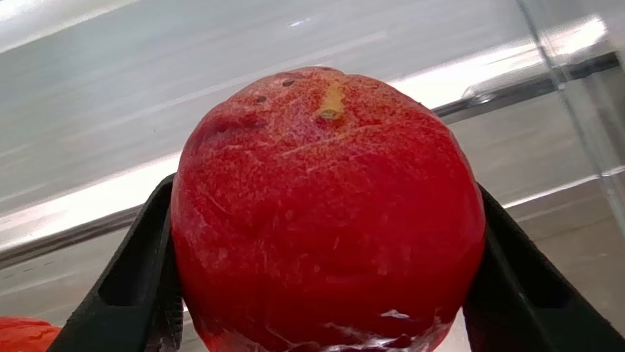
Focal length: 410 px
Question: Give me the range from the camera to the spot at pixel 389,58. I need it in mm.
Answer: 198

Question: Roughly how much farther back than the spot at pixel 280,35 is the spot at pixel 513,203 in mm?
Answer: 36

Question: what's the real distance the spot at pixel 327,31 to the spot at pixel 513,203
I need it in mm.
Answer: 136

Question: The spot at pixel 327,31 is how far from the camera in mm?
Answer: 196

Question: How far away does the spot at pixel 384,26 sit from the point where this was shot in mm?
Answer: 198

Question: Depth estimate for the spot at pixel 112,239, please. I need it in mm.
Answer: 237

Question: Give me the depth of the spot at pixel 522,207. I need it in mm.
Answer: 230

